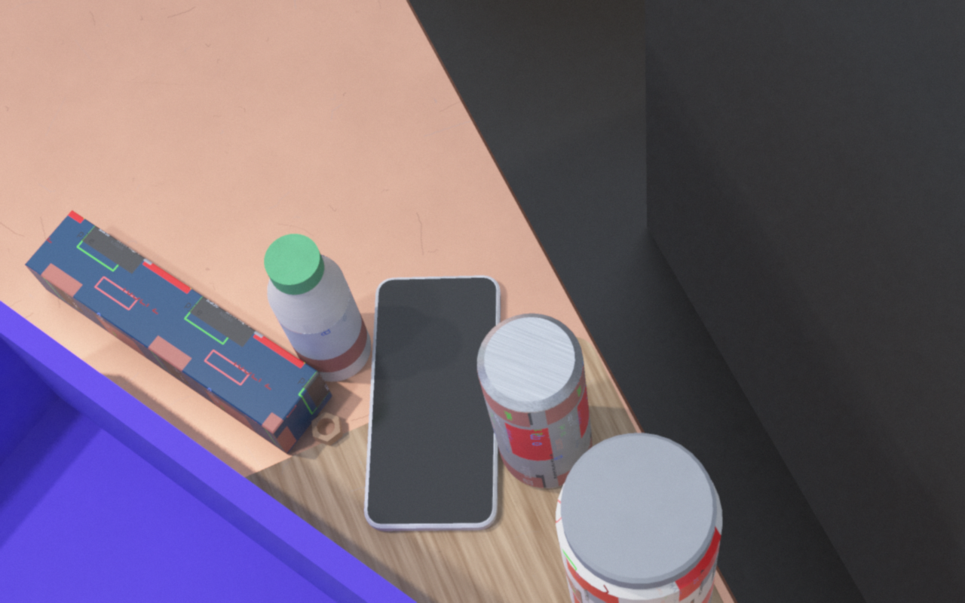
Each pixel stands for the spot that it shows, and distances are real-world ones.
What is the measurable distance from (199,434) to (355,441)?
94 mm

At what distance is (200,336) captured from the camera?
35.42 inches

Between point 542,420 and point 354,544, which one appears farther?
point 354,544

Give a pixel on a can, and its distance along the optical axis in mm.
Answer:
(536,397), 761 mm

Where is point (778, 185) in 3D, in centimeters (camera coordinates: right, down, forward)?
(25.9, -10.2, 136.0)

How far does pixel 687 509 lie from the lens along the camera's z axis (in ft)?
2.333

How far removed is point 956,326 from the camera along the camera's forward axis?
3.651 ft

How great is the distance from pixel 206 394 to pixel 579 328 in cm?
22.2

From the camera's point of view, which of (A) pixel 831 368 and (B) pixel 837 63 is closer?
(B) pixel 837 63

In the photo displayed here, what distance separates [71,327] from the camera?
0.954 metres

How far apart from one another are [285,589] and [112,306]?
0.196m

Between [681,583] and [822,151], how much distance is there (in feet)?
1.921

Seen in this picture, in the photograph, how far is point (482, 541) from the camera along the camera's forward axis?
2.861 ft

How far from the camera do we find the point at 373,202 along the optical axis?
96.8cm

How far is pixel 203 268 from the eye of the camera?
0.961 metres

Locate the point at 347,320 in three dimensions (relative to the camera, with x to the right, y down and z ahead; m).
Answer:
(-0.075, 0.011, 0.867)

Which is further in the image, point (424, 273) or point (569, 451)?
point (424, 273)

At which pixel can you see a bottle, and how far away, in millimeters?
(316, 307), 837 millimeters

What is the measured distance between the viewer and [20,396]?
895 millimetres
